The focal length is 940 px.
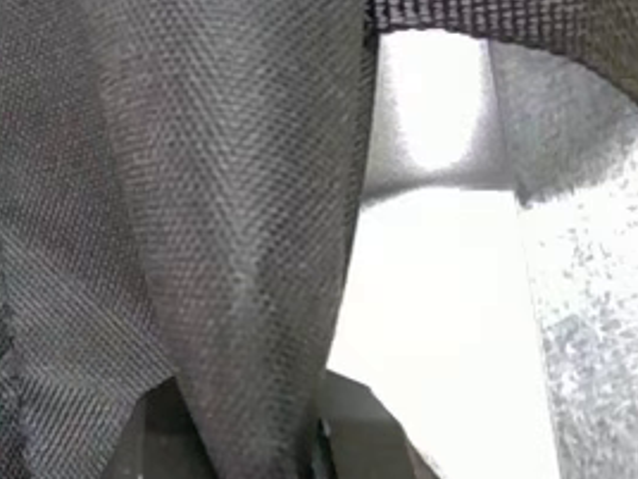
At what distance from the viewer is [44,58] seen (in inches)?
4.07

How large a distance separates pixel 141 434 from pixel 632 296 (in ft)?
0.195

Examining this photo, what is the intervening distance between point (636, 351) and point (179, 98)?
0.192ft

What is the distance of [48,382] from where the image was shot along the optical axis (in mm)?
97

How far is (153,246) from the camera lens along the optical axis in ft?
0.247

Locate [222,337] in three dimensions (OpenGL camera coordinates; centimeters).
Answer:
(-0.7, -0.7, -7.1)

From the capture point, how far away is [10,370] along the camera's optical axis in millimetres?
98

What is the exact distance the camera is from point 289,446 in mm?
71

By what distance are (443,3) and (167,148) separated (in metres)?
0.030

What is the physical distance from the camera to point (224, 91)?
73 mm

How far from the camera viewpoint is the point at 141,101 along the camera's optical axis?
0.076m

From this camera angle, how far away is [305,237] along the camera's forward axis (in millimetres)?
73

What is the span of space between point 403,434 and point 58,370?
1.62 inches

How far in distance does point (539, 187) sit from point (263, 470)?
0.053 m

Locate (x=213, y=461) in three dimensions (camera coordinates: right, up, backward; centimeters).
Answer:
(-0.8, -1.7, -7.0)

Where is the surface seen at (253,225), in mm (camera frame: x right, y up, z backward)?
(-5, 1, -71)

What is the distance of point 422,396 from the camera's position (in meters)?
0.108
